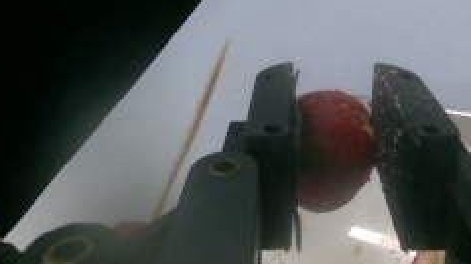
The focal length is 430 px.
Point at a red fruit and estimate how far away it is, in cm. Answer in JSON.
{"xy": [337, 131], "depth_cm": 9.7}
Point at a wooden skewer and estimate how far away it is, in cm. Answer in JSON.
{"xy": [215, 71], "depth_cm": 41.3}
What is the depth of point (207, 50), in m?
0.456
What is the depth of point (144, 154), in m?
0.391
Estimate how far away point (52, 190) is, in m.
0.469
